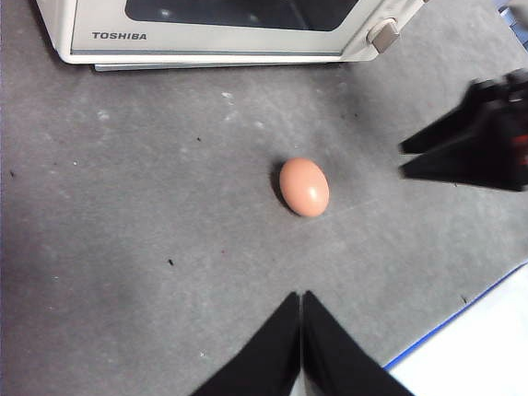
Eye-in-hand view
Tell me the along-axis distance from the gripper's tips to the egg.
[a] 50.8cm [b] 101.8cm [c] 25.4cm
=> [c]
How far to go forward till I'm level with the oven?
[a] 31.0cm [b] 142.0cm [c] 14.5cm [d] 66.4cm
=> [a]
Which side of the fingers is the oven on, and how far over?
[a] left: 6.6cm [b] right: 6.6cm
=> [a]
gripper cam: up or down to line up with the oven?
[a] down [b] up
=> [b]
